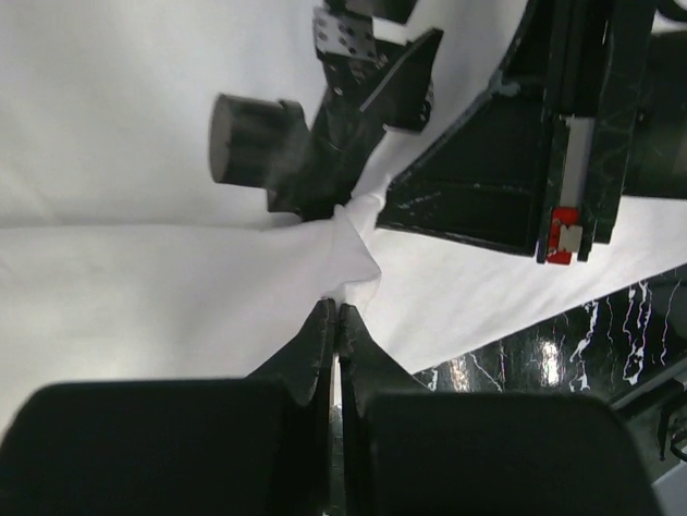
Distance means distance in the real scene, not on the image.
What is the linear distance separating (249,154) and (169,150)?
3.2cm

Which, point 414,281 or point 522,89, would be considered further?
point 414,281

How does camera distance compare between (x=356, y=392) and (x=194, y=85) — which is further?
(x=194, y=85)

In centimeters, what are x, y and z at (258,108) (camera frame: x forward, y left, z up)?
(17.9, 3.6, 6.3)

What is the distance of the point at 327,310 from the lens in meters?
0.134

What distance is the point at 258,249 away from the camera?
7.51 inches

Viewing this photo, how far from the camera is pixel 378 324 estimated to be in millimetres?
233

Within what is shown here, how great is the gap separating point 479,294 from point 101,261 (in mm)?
201

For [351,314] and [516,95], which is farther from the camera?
[516,95]

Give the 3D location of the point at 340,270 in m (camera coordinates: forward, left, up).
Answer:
(0.197, 0.002, -0.006)

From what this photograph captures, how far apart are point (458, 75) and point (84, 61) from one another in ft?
0.532

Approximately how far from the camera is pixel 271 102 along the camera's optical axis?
18.0 cm

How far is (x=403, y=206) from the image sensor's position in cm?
19.6

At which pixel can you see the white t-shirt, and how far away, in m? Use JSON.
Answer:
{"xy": [159, 126], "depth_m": 0.167}

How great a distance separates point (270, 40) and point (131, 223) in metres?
0.094

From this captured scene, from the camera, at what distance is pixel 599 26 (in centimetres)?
13.2

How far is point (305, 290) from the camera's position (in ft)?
0.674

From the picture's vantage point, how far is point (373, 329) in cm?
23.3
